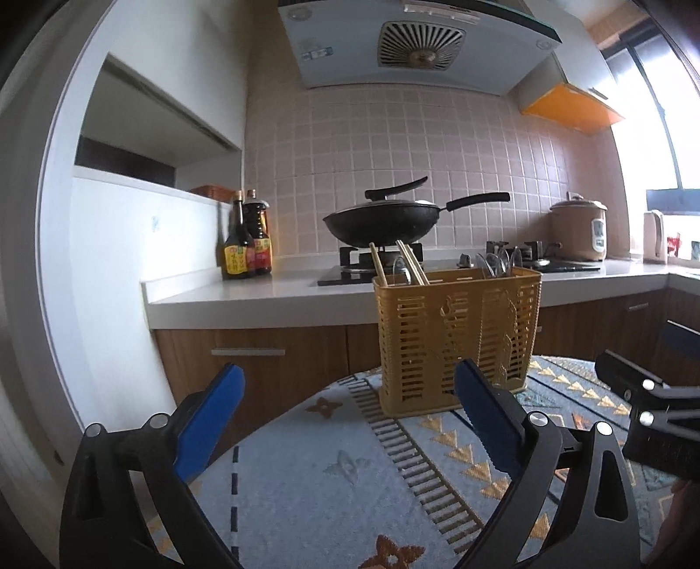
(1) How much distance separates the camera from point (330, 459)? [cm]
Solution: 21.6 cm from the camera.
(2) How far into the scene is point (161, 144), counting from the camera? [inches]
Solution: 26.2 in.
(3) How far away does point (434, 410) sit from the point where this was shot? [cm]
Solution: Roughly 26.9 cm.
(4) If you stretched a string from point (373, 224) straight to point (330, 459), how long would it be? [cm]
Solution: The distance is about 50.1 cm.
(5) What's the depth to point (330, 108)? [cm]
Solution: The camera is 90.1 cm from point (330, 108).
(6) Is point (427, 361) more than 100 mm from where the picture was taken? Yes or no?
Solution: yes
